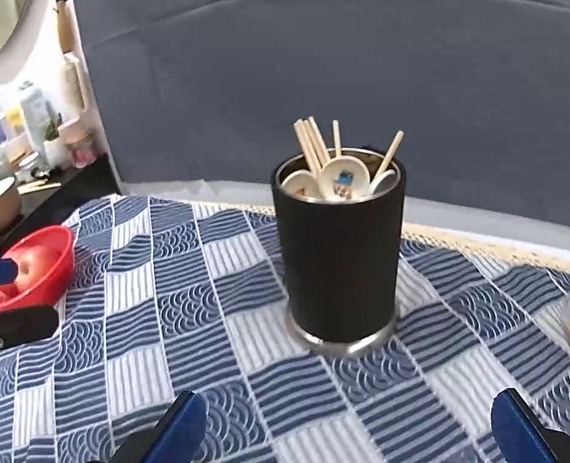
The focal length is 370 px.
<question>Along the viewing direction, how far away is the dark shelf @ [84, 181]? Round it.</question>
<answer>Approx. 70 cm</answer>
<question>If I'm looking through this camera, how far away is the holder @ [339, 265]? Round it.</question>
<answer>Approx. 28 cm</answer>
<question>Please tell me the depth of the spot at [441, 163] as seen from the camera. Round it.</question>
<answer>Approx. 48 cm</answer>
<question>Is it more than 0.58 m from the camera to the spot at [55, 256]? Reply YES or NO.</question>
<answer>NO</answer>
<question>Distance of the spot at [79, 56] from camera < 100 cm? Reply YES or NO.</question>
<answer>YES</answer>
